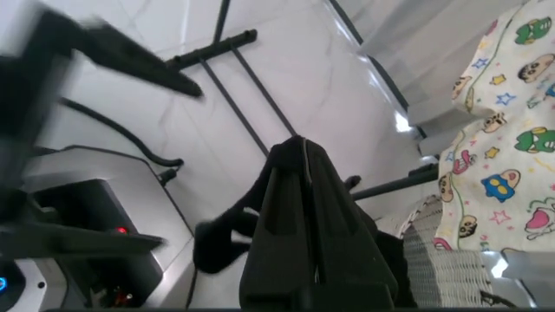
Of the spot at pixel (56, 178) and the spot at pixel (208, 43), the one in front from the camera's view is the spot at pixel (56, 178).
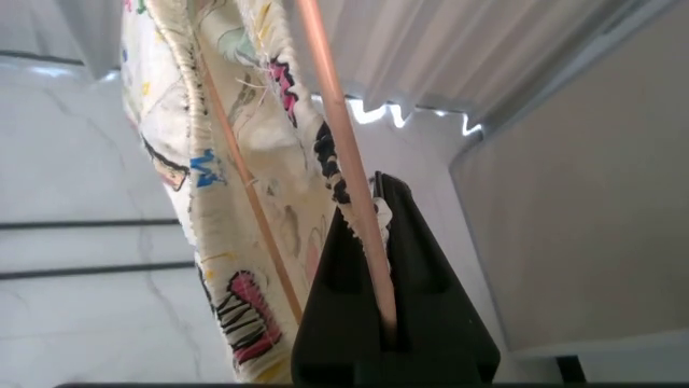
Of the spot at pixel (62, 355) and the spot at pixel (633, 359), the one in front from the camera's view is the spot at pixel (62, 355).
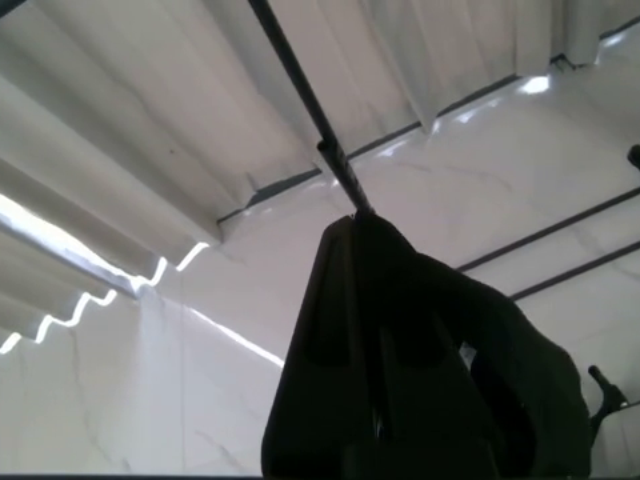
Of the spot at pixel (632, 334) and the spot at pixel (6, 408), the one in front from the camera's view is the spot at pixel (632, 334).
